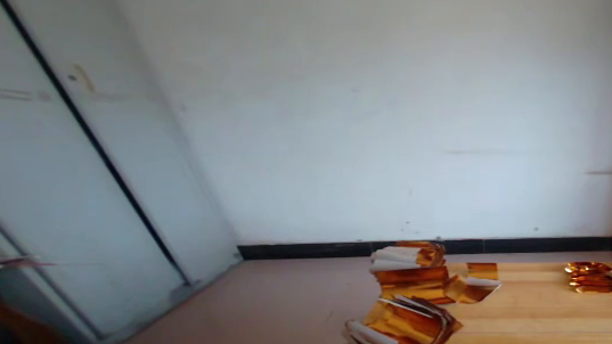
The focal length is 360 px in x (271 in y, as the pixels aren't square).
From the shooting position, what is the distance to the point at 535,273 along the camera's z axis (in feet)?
2.020

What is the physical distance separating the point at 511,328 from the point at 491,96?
1433mm

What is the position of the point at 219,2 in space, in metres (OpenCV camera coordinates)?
(-0.238, -0.784, 1.835)

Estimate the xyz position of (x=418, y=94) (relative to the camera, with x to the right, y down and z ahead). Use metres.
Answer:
(0.460, -0.474, 1.718)

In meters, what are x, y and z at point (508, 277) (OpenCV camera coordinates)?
(0.370, 0.271, 0.636)

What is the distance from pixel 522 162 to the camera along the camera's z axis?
1540 millimetres

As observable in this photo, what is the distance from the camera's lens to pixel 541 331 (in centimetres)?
44.4

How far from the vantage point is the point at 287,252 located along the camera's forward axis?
223.3 cm

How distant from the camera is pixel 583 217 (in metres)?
1.433

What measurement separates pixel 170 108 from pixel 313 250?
1010 millimetres

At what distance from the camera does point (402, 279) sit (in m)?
0.716

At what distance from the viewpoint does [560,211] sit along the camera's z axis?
147.6cm

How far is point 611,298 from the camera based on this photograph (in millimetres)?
467

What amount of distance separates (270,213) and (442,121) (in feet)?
3.530

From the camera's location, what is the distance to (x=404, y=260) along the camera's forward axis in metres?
0.685

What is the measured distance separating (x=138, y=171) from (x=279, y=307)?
89.0 centimetres
